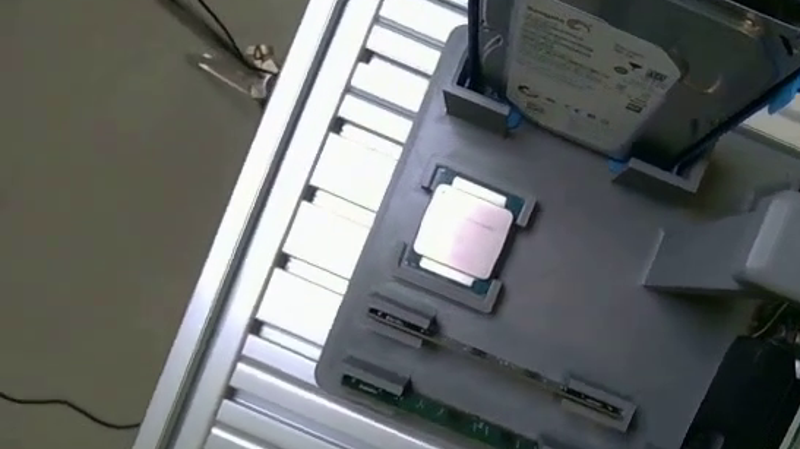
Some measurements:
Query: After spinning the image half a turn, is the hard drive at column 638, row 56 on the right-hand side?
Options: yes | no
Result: no
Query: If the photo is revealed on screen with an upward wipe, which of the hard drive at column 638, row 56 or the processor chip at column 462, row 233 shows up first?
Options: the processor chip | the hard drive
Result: the processor chip
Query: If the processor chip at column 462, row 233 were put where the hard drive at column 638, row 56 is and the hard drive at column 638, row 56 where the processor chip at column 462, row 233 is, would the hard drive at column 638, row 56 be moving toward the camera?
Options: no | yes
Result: no
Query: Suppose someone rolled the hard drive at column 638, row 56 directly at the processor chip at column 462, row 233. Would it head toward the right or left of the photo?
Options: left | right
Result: left
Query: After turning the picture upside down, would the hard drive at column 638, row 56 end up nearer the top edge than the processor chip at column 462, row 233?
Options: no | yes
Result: no
